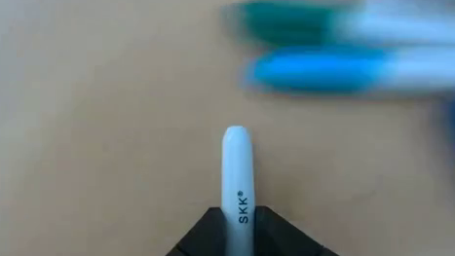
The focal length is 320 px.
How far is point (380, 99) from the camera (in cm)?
10.7
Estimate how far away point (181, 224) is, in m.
0.117
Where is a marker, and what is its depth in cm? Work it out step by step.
Location: (422, 70)
Opposite edges: (377, 50), (377, 91)
Size in the image = 91 − 50 = 41 px
Actual size ≈ 1.3 cm
Depth = focal length × actual size ÷ size in the image = 320 × 1.3 ÷ 41 = 10.1 cm
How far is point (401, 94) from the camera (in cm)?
10.6
